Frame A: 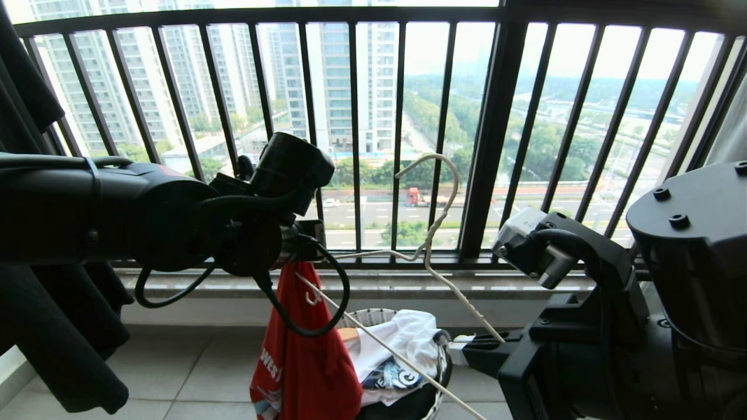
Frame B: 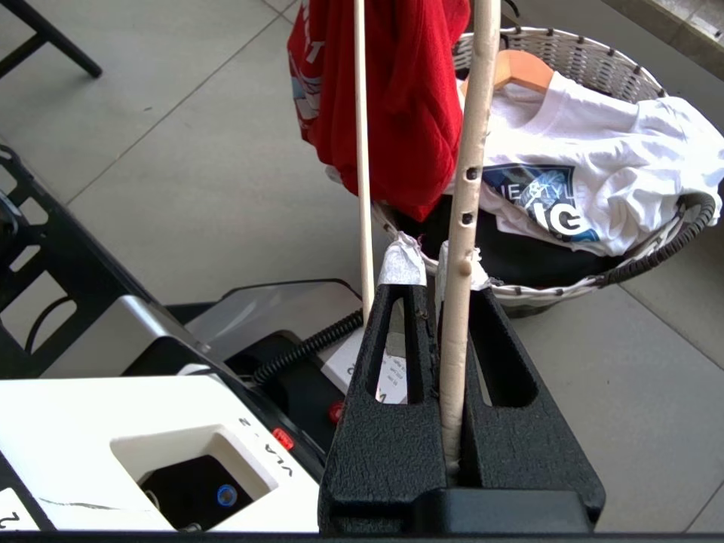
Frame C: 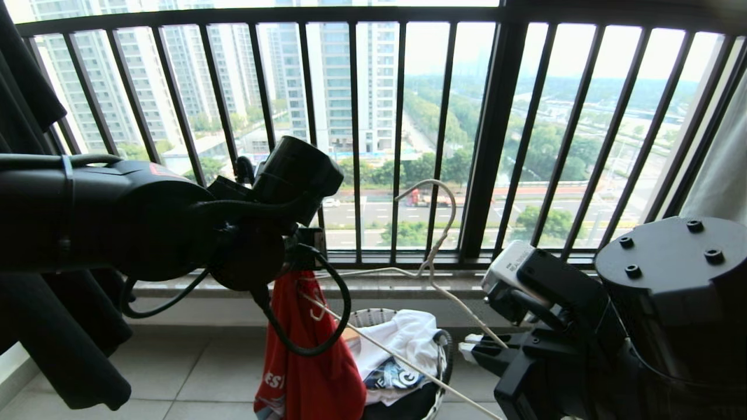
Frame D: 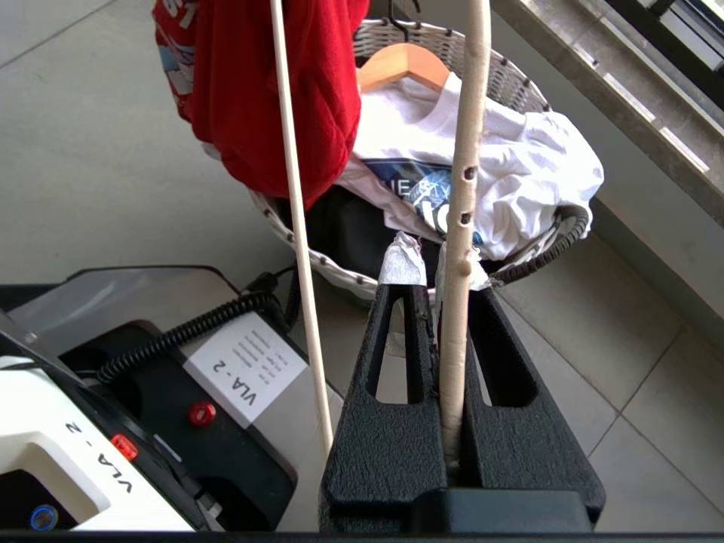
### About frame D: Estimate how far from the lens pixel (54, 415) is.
31.7 cm.

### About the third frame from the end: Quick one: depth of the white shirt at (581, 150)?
53.8 cm.

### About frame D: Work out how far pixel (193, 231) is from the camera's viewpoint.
85.2 cm.

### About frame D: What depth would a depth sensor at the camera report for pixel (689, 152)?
68.3 cm.

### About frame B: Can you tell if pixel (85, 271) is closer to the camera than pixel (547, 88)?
Yes.

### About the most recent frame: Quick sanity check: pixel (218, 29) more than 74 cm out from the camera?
No.

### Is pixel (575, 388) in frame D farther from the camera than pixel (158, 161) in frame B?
No.

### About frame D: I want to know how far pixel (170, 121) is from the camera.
89.7 cm.

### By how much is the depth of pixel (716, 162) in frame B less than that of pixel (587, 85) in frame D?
21.2 cm.

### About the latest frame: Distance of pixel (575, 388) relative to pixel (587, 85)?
51.3 cm.

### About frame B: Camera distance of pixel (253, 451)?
36.2 cm.

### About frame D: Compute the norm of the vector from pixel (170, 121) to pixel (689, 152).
85.3 cm.

